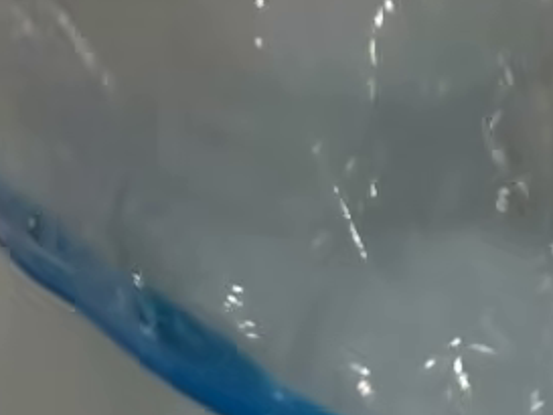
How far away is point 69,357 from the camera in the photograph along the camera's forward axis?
436 millimetres

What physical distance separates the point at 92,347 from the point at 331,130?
16.2 centimetres

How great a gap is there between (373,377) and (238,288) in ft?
0.21

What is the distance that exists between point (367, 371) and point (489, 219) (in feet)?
0.19

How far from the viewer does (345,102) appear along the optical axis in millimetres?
291

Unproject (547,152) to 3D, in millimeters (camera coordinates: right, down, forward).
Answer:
(52, -11, 232)

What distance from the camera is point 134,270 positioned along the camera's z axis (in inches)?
15.16

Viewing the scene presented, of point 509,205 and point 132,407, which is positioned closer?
point 509,205

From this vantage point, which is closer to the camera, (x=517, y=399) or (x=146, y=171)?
(x=517, y=399)

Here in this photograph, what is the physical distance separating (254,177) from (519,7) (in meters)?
0.11

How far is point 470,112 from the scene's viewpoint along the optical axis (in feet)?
0.82

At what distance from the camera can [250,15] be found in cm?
32.5

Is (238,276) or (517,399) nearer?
(517,399)

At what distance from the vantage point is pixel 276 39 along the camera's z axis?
1.037ft

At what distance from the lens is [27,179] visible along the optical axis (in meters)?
0.45

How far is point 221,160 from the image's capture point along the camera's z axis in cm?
33.9

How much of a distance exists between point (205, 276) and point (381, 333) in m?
0.08

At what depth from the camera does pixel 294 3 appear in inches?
12.20

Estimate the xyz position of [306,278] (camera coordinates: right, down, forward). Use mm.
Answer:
(8, 18, 307)

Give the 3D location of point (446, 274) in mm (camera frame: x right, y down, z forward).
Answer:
(36, 14, 259)

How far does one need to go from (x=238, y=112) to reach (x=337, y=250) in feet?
0.19
